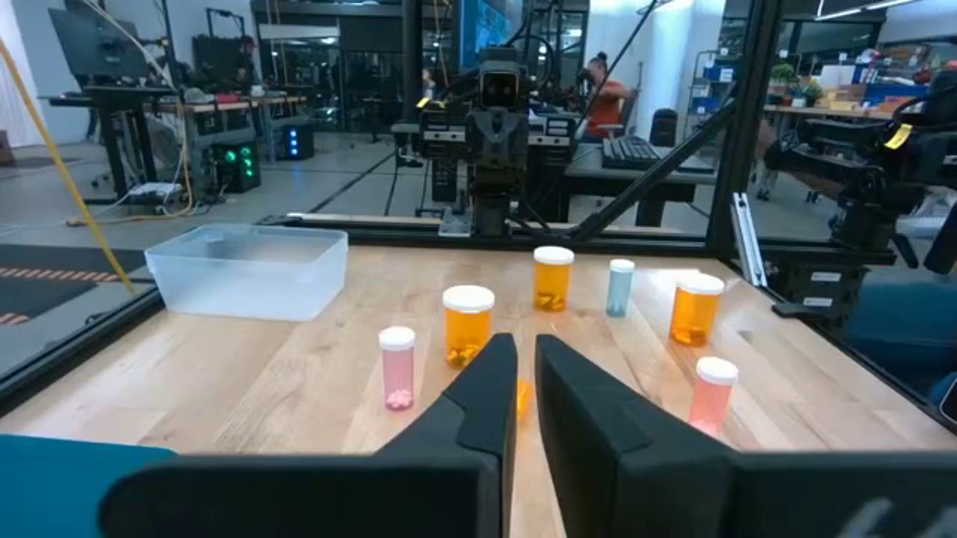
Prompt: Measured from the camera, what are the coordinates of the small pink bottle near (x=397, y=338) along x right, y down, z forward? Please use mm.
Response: (-63, 48, 358)

